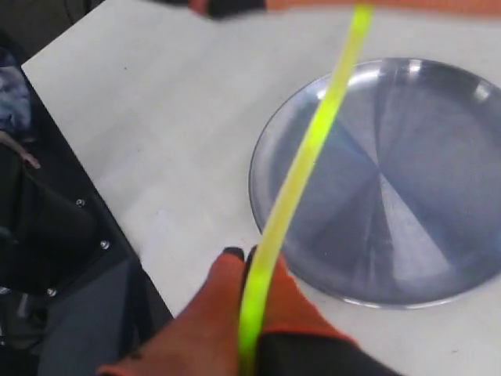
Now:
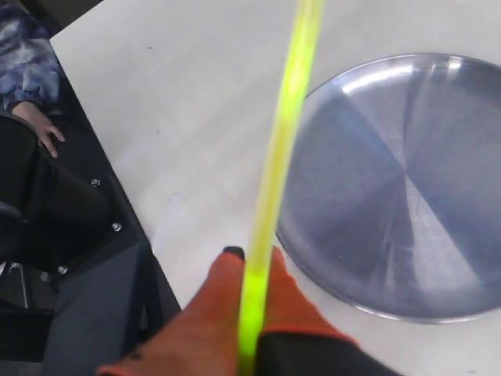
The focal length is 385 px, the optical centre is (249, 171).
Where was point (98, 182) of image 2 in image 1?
[82, 202]
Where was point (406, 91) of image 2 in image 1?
[374, 94]
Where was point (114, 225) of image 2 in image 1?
[102, 243]
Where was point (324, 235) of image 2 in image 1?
[308, 235]
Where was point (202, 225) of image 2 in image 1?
[190, 236]
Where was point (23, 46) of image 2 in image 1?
out of view
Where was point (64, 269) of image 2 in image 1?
[53, 292]
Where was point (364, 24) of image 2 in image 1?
[330, 36]
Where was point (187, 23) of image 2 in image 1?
[161, 42]
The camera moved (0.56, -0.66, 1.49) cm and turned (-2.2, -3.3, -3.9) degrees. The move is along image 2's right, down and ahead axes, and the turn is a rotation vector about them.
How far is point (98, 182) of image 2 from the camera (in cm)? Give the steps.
Same point in image 1: (82, 202)
Lens distortion: small
With the camera's turn undone = (82, 202) rotated by (2.2, 3.3, 3.9) degrees = (107, 176)
Disparity in x = 107 - 98 = 9 px, too small to triangulate
Depth ~ 45.6 cm
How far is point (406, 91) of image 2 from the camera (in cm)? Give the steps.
Same point in image 1: (374, 94)
Lens distortion: small
With the camera's turn undone = (374, 94) rotated by (2.2, 3.3, 3.9) degrees = (406, 86)
Disparity in y = 86 - 91 = -5 px, too small to triangulate
Depth ~ 39.6 cm
